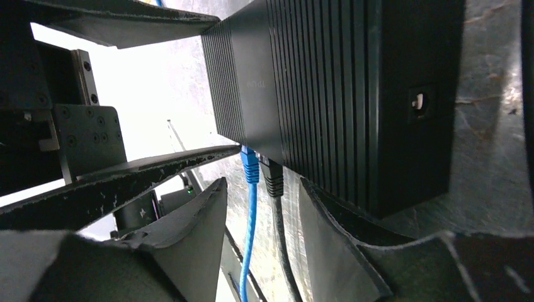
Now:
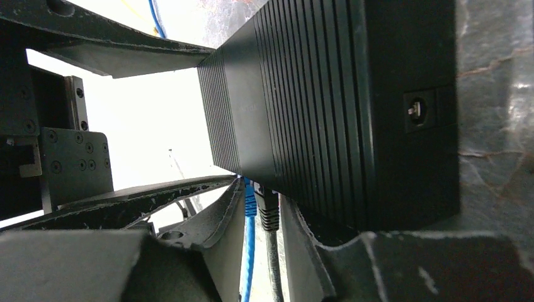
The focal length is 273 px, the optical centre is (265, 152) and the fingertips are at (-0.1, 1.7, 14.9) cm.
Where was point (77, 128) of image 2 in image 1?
[87, 101]
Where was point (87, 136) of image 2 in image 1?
[97, 110]
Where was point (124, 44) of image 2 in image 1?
[124, 15]
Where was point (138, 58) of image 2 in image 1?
[139, 29]
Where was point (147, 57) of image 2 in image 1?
[148, 27]
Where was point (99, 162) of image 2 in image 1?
[111, 134]
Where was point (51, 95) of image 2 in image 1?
[60, 69]
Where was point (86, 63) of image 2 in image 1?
[90, 35]
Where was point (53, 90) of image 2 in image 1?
[60, 64]
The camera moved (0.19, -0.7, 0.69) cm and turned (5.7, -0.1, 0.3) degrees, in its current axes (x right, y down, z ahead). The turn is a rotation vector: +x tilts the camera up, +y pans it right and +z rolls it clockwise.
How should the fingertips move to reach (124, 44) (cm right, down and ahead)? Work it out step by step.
Match in image 1: (124, 15)
Lens distortion: small
Corrected for the turn = (124, 15) rotated by (-5.7, 0.1, -0.3) degrees = (130, 48)
Parallax in x = 130 - 124 = 6 px, too small to triangulate
Estimated depth: about 13.2 cm
Right of the camera = (x - centre x) * depth / focal length = (124 - 265) * 13.2 / 273 = -6.8 cm
Down from the camera = (y - centre y) * depth / focal length = (44 - 152) * 13.2 / 273 = -5.2 cm
From the fingertips = (right, down, depth) - fingertips = (-6.8, -5.2, 13.2) - (-0.1, 1.7, 14.9) = (-6.7, -6.9, -1.7) cm
Between the fingers? no
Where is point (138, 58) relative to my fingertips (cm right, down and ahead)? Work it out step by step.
Match in image 1: (139, 29)
Lens distortion: small
Corrected for the turn = (139, 29) rotated by (-5.7, 0.1, -0.3) degrees = (144, 61)
Parallax in x = 144 - 138 = 6 px, too small to triangulate
Estimated depth: about 14.7 cm
Right of the camera = (x - centre x) * depth / focal length = (138 - 265) * 14.7 / 273 = -6.8 cm
Down from the camera = (y - centre y) * depth / focal length = (58 - 152) * 14.7 / 273 = -5.1 cm
From the fingertips = (right, down, depth) - fingertips = (-6.8, -5.1, 14.7) - (-0.1, 1.7, 14.9) = (-6.7, -6.8, -0.2) cm
Between the fingers? no
